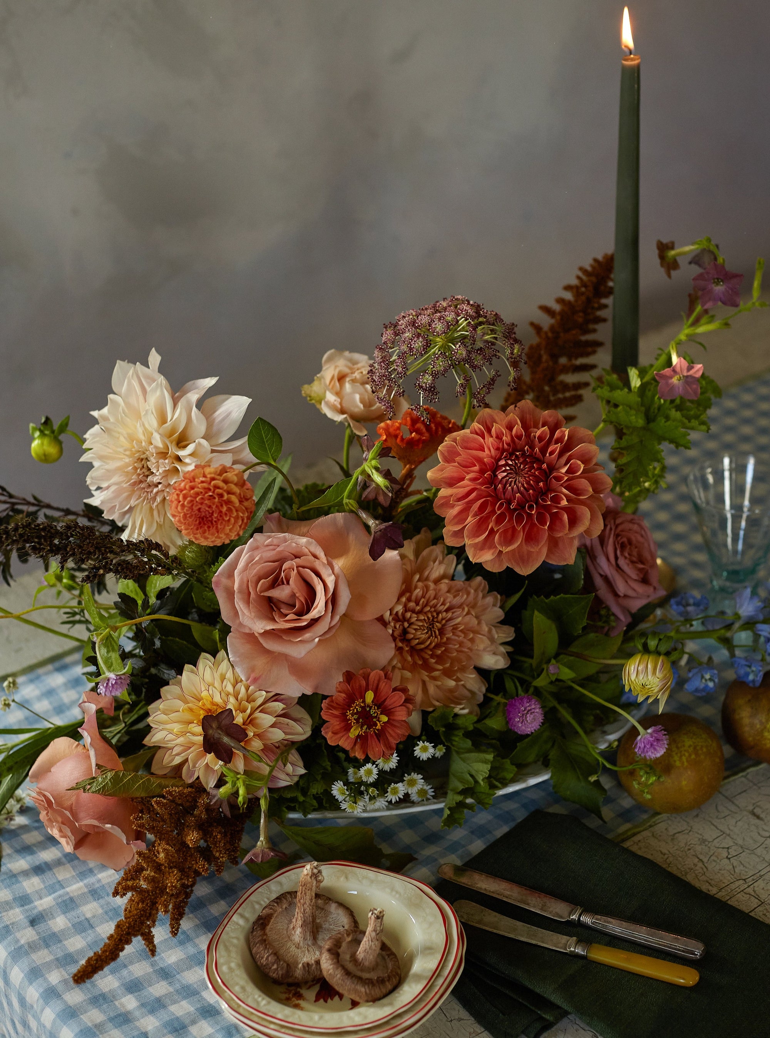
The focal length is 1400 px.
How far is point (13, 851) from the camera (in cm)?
114.4
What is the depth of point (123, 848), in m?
1.050
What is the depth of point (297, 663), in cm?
98.6
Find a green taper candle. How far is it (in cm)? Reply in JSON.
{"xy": [628, 216], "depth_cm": 120.4}
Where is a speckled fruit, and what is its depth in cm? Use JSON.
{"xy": [675, 765], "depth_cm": 111.8}
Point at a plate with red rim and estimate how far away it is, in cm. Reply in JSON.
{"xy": [360, 893], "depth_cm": 99.7}
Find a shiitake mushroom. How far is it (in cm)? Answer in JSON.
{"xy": [298, 930], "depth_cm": 95.9}
